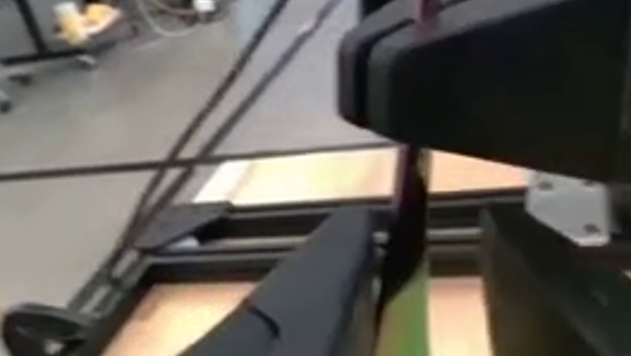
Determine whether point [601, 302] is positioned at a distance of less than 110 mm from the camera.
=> Yes.
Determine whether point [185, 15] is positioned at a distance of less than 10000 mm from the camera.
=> Yes.
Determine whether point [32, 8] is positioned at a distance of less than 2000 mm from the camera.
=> No.
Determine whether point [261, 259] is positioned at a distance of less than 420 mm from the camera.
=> No.
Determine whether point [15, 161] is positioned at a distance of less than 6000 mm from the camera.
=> Yes.
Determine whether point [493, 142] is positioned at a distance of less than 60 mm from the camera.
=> No.
